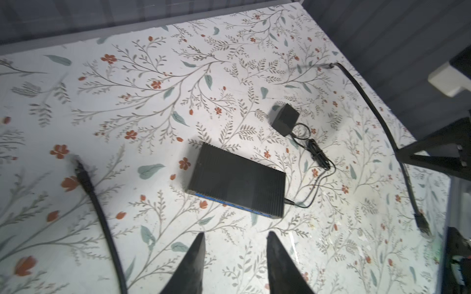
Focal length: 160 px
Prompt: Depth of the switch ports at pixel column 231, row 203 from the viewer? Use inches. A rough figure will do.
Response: Relative to the camera, the switch ports at pixel column 231, row 203 sits at a depth of 9 in.

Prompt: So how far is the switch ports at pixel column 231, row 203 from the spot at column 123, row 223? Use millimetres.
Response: The distance from the switch ports at pixel column 231, row 203 to the spot at column 123, row 223 is 129 mm.

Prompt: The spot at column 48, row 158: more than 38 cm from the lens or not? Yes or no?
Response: No.

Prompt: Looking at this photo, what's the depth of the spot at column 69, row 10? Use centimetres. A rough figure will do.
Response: In this image, the depth of the spot at column 69, row 10 is roughly 25 cm.

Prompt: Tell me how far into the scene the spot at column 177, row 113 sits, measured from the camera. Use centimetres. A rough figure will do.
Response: Relative to the camera, the spot at column 177, row 113 sits at a depth of 27 cm.

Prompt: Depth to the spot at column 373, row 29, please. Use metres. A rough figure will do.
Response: The estimated depth of the spot at column 373, row 29 from the camera is 0.49 m.

